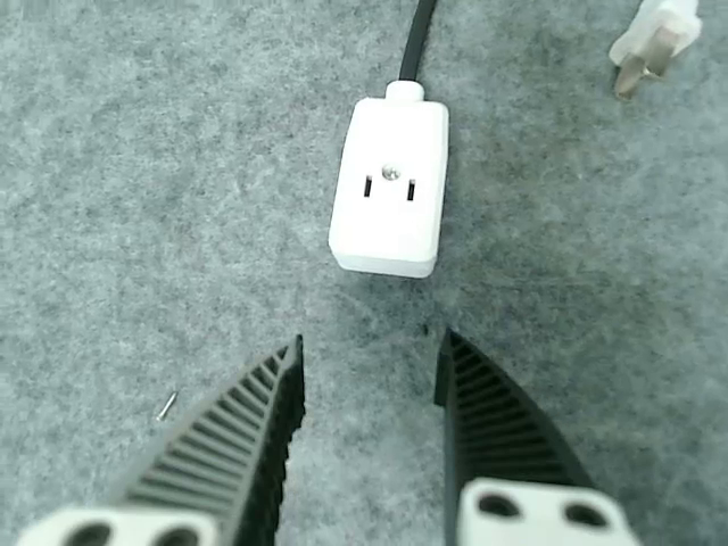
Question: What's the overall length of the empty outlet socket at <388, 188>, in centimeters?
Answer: Maybe 5.8 cm.

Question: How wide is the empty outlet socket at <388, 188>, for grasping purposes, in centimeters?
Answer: Close to 2.9 cm.

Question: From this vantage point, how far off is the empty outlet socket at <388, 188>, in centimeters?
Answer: Maybe 13.9 cm.

